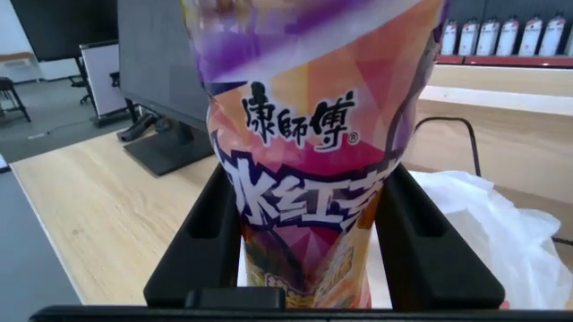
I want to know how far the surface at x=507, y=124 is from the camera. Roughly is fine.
41 centimetres
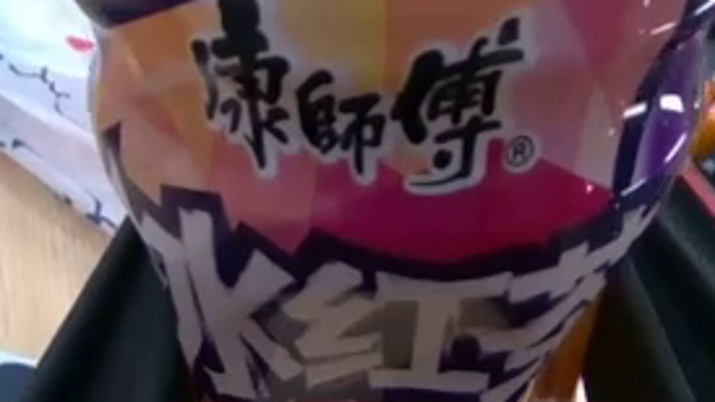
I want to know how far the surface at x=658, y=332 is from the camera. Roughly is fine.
9 centimetres
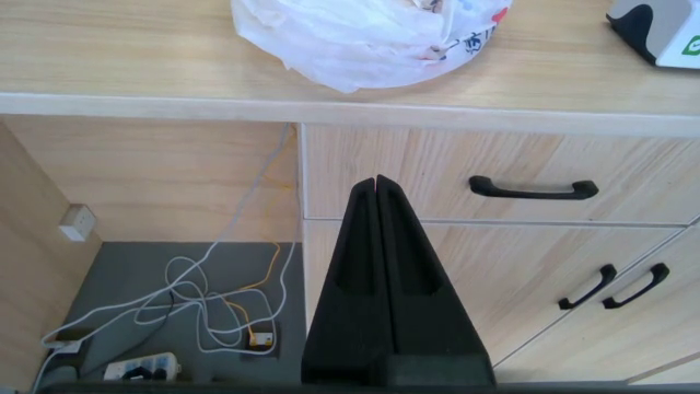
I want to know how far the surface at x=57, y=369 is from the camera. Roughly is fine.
97 centimetres
